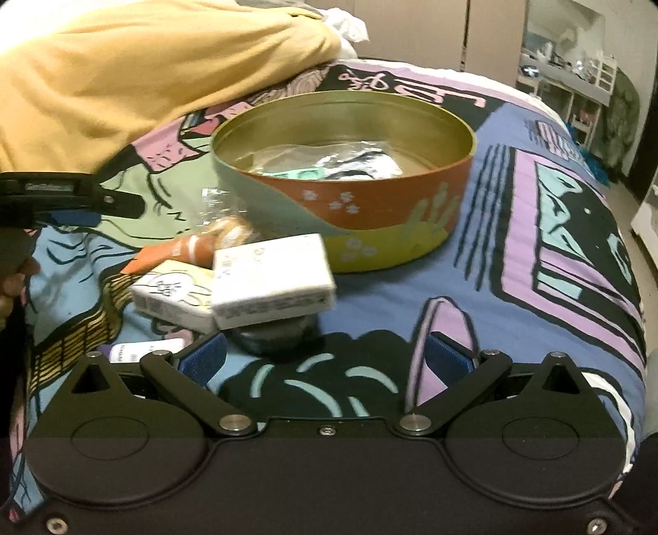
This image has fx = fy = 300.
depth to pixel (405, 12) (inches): 61.2
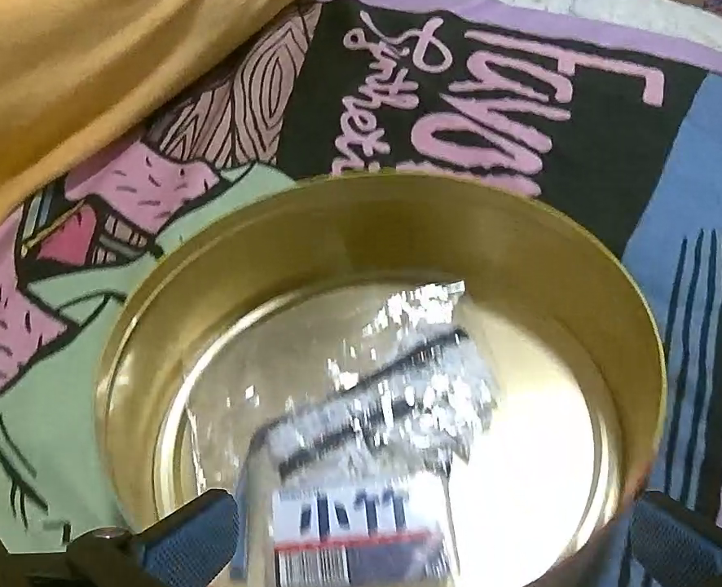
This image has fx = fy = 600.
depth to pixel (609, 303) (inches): 11.9
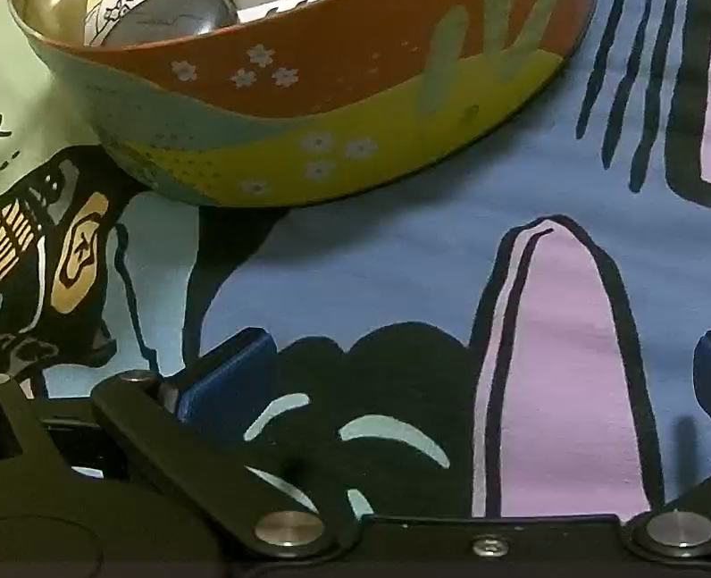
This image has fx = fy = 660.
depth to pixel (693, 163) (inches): 8.0
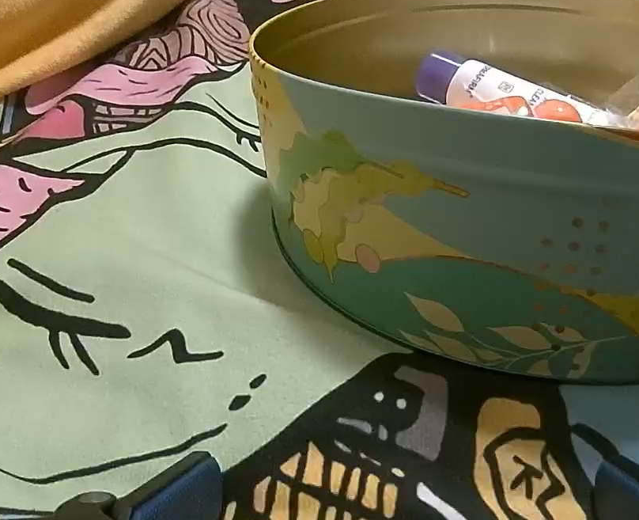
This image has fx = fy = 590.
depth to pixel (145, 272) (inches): 8.8
